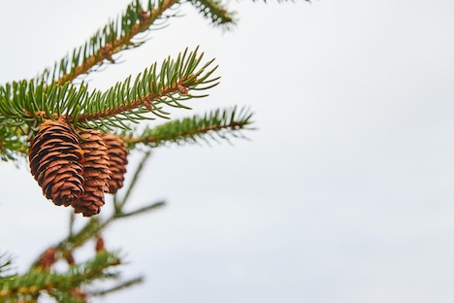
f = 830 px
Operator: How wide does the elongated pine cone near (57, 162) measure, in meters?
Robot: about 0.033 m
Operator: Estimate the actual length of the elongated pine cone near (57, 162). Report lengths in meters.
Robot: about 0.052 m
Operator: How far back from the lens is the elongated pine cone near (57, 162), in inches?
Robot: about 19.7 in
